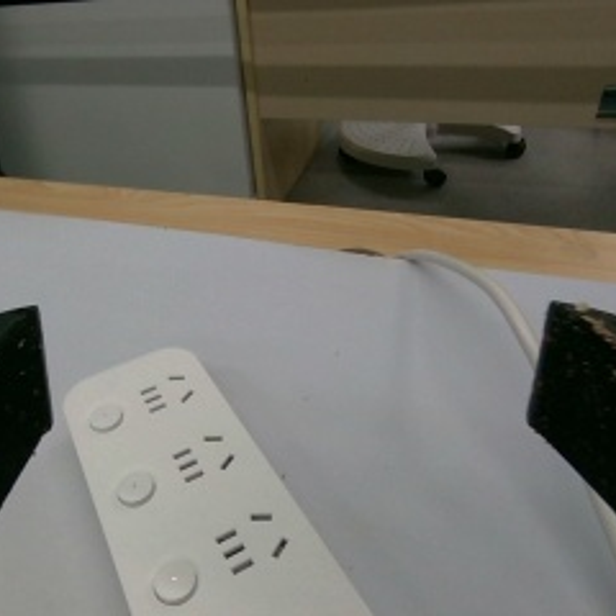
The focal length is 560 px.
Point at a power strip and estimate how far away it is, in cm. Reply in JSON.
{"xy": [216, 545], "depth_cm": 19.2}
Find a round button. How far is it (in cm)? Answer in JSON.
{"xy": [175, 578], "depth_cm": 18.3}
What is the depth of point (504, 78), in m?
1.22
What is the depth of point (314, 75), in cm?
136.5
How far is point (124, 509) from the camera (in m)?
0.21
